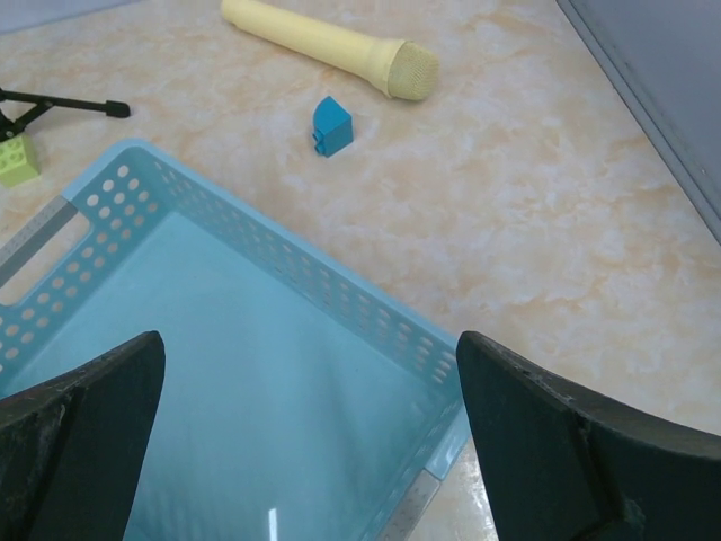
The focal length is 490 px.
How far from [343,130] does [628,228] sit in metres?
0.238

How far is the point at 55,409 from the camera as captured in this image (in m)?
0.083

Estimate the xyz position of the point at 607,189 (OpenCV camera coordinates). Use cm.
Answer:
(19.8, -6.5, 40.5)

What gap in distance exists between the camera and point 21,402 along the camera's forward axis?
0.279 feet

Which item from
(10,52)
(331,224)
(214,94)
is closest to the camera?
(331,224)

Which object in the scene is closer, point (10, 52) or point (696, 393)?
point (696, 393)

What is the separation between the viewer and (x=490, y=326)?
0.358 m

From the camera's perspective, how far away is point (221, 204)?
0.319 metres

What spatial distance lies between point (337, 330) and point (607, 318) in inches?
7.61

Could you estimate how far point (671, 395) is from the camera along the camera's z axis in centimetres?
33.6

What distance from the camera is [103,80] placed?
477 millimetres

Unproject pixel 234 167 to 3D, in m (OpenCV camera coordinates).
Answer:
(-0.112, -0.091, 0.425)

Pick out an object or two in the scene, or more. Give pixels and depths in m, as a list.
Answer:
- light blue basket (296, 254): 0.305 m

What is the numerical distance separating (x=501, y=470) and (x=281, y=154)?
0.362 m

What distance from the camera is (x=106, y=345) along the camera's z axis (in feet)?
1.169

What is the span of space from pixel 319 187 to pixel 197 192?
4.51 inches

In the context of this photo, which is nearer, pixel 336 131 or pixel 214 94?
pixel 336 131

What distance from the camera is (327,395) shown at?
1.110 ft
